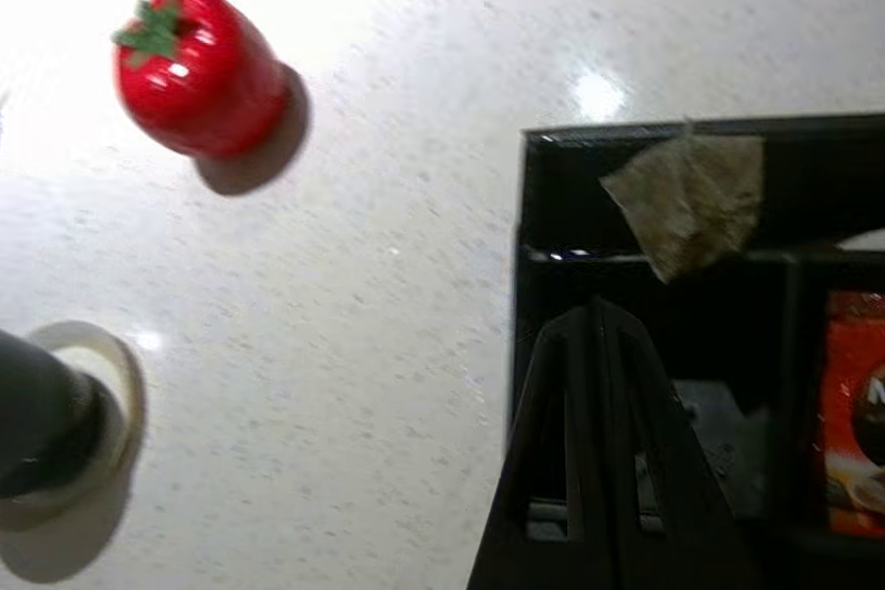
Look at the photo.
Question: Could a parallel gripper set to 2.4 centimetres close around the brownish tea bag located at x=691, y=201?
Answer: no

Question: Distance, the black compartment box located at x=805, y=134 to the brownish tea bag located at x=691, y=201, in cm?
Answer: Roughly 3.7 centimetres in a straight line.

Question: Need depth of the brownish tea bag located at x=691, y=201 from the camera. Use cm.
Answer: That's 18.4 centimetres.

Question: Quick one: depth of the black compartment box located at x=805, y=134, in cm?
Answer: Maybe 18.3 centimetres.

